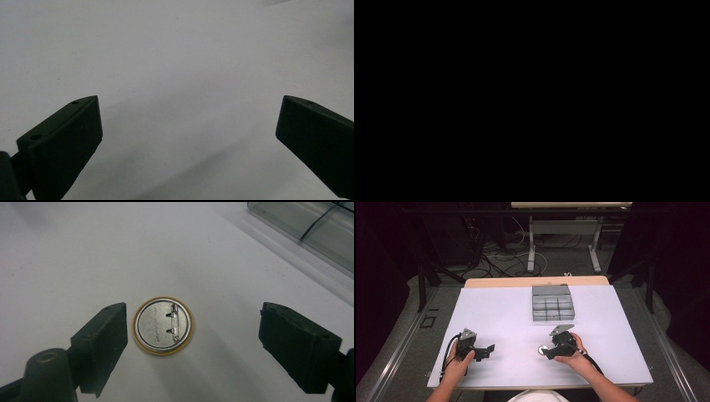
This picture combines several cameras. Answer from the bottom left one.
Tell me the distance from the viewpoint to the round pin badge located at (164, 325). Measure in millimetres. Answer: 132 millimetres.
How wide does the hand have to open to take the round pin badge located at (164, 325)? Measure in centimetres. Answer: 4.3 centimetres.
